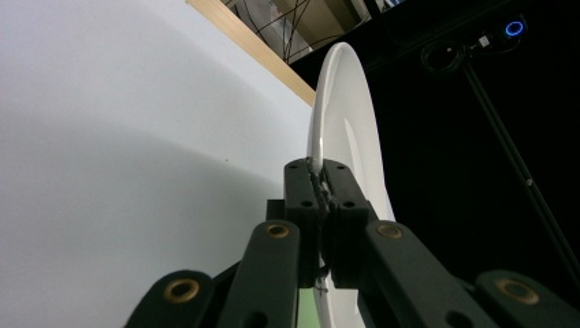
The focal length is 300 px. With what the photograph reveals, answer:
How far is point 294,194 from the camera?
3.54 inches

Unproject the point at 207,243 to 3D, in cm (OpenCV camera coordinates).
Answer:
(-5.9, 5.7, 21.2)

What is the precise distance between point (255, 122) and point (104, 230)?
201 millimetres

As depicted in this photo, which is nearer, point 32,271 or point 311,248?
point 311,248

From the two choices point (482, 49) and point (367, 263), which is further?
point (482, 49)

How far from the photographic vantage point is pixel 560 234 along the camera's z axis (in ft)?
3.321

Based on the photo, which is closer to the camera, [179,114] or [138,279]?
[138,279]

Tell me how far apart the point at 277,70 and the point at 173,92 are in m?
0.229

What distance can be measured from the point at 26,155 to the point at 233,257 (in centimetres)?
14.3

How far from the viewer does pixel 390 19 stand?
1127 millimetres

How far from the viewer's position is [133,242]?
167 millimetres

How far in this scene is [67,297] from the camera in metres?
0.133

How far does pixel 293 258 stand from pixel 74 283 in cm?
13.1

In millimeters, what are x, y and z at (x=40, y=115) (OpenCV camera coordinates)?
(-126, -25, 148)

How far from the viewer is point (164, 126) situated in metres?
0.215

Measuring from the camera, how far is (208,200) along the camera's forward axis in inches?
8.94

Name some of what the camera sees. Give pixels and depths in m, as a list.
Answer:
- plate [346, 116]: 0.235 m

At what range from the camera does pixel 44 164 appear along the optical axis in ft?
0.468
